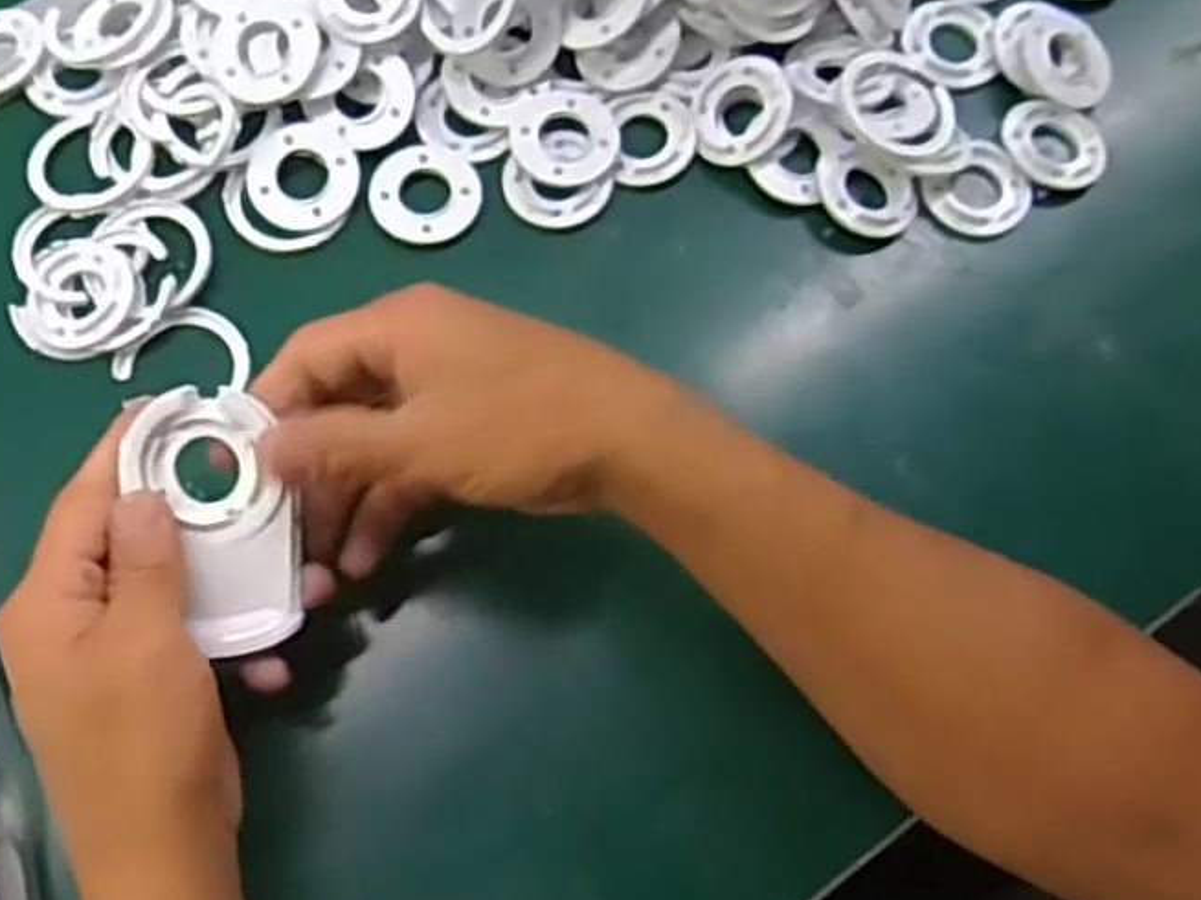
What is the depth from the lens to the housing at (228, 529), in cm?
37.6
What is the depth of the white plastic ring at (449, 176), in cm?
48.0
